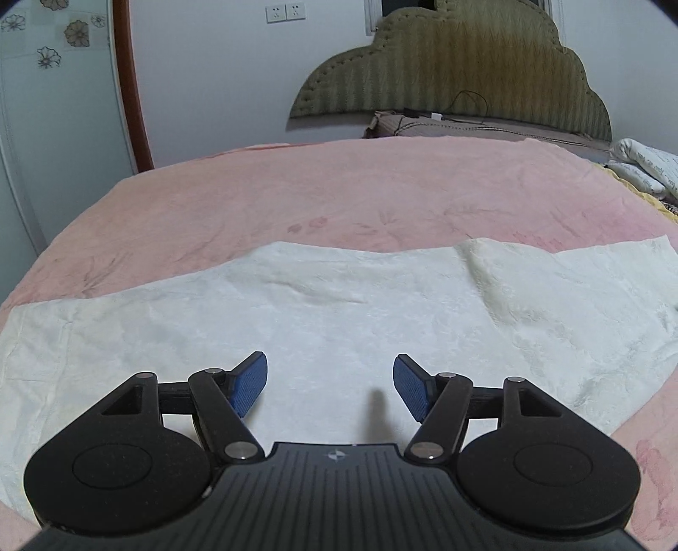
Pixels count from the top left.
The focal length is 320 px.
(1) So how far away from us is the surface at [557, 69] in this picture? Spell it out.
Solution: One hundred eighteen centimetres
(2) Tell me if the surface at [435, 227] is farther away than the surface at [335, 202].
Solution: No
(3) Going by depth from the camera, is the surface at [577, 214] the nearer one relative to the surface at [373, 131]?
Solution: Yes
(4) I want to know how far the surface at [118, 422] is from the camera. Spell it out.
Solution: Six centimetres
